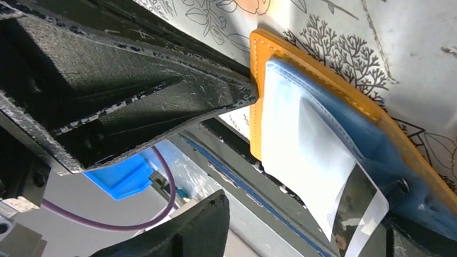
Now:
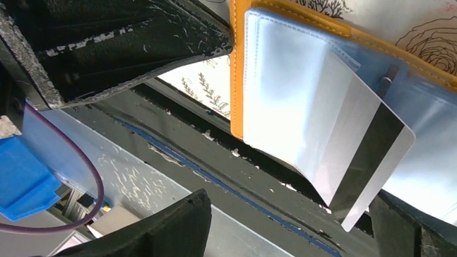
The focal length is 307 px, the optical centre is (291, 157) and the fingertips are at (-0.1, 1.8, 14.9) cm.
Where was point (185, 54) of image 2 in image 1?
[205, 109]
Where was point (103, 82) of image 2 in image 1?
[124, 143]
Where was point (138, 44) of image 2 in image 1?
[155, 105]
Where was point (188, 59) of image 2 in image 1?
[209, 113]
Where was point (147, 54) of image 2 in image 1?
[167, 112]
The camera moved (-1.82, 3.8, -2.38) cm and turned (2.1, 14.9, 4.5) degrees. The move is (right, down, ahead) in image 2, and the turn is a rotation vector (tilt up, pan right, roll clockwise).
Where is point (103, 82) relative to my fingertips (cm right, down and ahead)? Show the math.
Same point in image 1: (124, 143)
Lens distortion: small
Without the rotation = (124, 143) rotated by (-2.1, -14.9, -4.5) degrees = (0, 172)
Parallax in x = 0 - 103 = -103 px
Pixels from centre = 0 - 291 = -291 px
Depth = (focal length * move right - pixels from centre * move ahead) / parallax = (307 * (-1.82) - (-291) * (-2.38)) / (-103) = (-558.74 - 692.58) / (-103) = -1251.32 / (-103) = 12.1 cm
Right of the camera = (x - centre x) * depth / focal length = (103 - 291) * 12.1 / 307 = -7.4 cm
Down from the camera = (y - centre y) * depth / focal length = (82 - 157) * 12.1 / 307 = -3.0 cm
Offset = (right, down, depth) - fingertips = (-7.4, -3.0, 12.1) - (-0.1, 1.8, 14.9) = (-7.3, -4.8, -2.8) cm
If I closed now, would that point be between the fingertips? no
